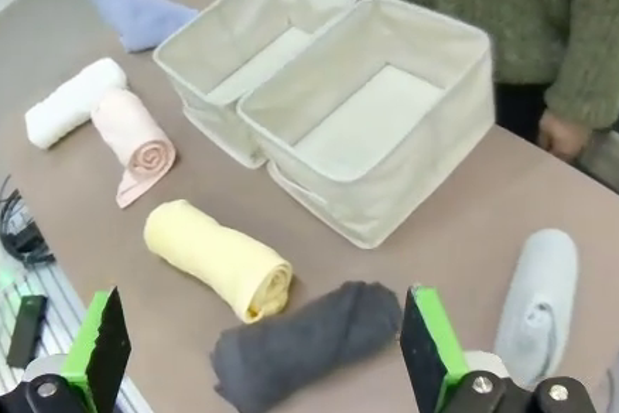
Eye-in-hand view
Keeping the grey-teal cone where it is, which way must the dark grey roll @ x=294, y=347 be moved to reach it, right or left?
right

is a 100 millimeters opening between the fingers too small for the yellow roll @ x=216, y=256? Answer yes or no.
no

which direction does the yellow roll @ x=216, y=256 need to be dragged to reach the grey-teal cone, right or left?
right

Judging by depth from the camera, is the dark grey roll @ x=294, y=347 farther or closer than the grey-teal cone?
farther

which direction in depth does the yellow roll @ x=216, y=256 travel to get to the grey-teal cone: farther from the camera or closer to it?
closer

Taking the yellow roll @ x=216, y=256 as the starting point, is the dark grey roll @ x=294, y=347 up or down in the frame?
down

